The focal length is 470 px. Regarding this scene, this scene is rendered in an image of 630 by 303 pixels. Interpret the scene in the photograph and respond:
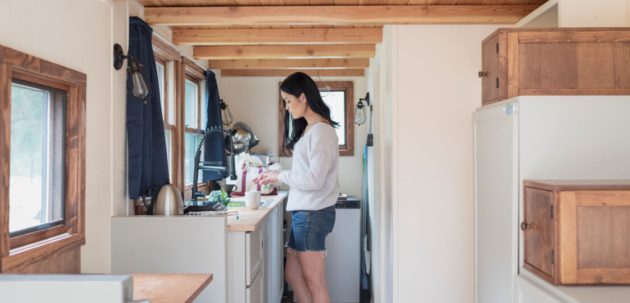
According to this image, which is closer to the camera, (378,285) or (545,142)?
(545,142)

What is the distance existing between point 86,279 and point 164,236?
130 centimetres

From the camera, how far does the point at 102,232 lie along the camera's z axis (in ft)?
7.31

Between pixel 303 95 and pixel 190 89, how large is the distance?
2.06 metres

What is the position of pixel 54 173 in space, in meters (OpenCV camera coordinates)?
(-1.06, 0.09, 1.92)

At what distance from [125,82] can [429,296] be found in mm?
2142

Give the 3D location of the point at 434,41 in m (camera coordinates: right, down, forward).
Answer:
(0.72, -0.66, 2.85)

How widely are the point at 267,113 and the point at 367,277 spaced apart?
6.55 ft

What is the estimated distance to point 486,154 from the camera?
82.4 inches

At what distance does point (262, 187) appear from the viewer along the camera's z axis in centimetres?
416

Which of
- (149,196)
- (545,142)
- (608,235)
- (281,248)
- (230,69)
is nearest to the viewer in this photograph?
(608,235)

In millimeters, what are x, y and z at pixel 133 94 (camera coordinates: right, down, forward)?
(-884, -279, 2299)

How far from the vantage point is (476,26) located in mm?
2842

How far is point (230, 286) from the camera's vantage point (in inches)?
96.9

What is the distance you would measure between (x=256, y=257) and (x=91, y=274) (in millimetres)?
1713

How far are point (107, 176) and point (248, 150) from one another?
2.66m

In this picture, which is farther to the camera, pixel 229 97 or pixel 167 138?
pixel 229 97

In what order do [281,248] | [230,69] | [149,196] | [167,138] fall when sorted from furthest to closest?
[230,69], [281,248], [167,138], [149,196]

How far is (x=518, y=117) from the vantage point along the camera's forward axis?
5.91ft

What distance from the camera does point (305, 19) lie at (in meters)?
2.74

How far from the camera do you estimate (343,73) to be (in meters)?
5.03

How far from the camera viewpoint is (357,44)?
3.93 m
